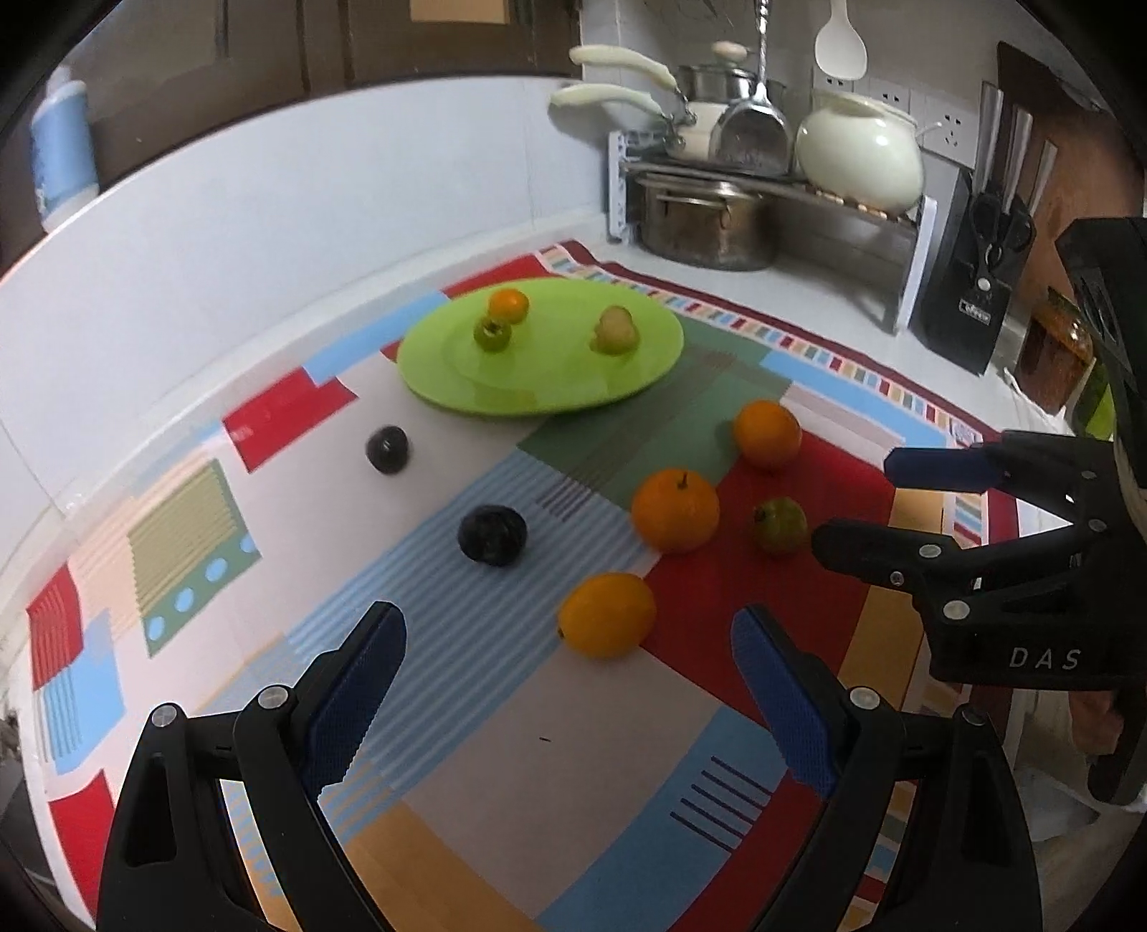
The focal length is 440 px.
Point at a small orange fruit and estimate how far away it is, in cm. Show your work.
Location: (674, 509)
Endpoints: (631, 511), (719, 511)
Apparent size = 719 - 631 = 88 px
Actual size: about 4.0 cm
Distance from the camera = focal length * actual size / apparent size = 440 * 4.0 / 88 = 20.0 cm
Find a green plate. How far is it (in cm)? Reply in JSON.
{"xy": [547, 370], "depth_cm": 31.0}
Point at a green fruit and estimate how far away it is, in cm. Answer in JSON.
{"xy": [778, 519], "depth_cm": 18.6}
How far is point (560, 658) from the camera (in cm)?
17.0
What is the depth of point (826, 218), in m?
0.484
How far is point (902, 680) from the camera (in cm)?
14.4
